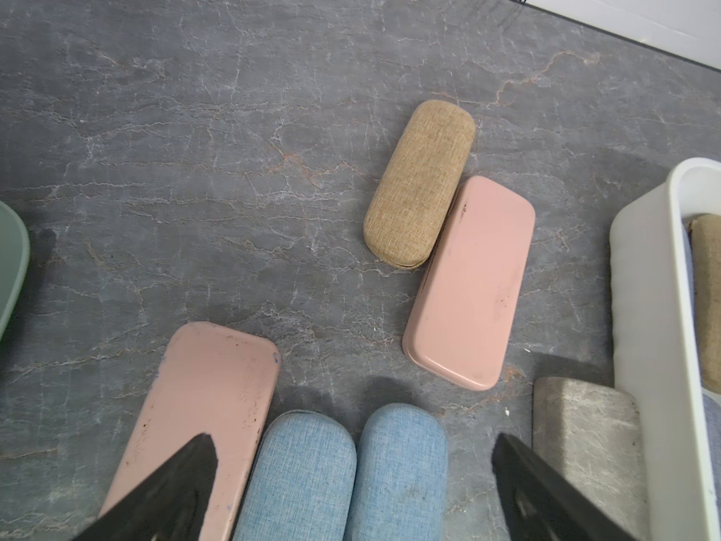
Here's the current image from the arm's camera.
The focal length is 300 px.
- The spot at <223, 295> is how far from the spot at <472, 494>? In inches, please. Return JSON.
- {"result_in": 9.1}
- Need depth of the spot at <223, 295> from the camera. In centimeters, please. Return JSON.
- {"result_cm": 22.5}
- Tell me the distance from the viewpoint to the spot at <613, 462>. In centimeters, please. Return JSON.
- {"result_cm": 21.4}
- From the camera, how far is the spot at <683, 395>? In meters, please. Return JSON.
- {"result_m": 0.202}
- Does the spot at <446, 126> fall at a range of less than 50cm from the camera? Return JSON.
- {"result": true}
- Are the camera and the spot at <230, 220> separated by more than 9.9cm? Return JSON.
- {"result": true}
